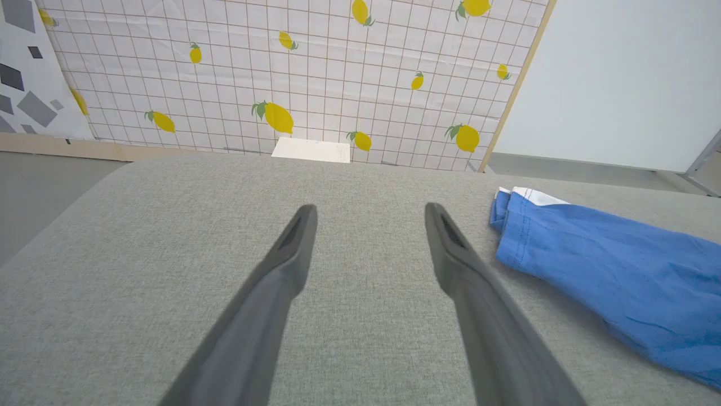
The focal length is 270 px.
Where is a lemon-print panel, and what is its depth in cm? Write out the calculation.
Location: (281, 73)
Endpoints: (69, 85), (517, 85)
Span in pixels = 517 - 69 = 448 px
Physical span ~ 124.5 cm
Depth = focal length * physical span / span in pixels = 270 * 124.5 / 448 = 75.0 cm
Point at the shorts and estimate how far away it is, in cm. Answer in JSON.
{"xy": [608, 265], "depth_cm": 20.1}
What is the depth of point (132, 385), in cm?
14.1
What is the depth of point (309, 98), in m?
0.768
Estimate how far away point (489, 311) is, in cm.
6.3
